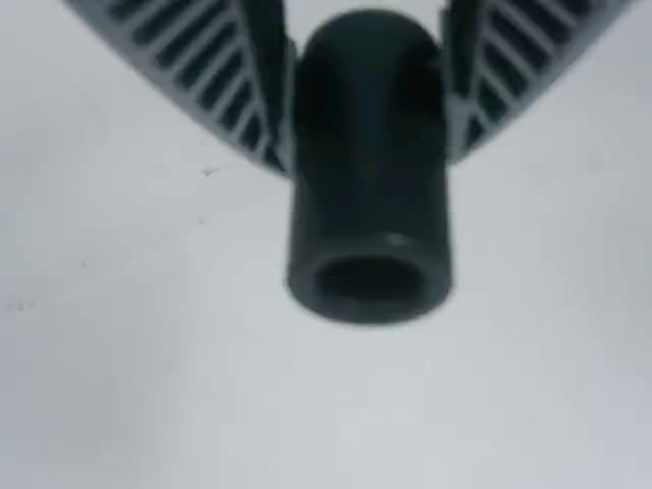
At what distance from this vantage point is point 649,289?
255 mm

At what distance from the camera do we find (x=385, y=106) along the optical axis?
75mm

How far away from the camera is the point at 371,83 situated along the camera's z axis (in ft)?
0.250
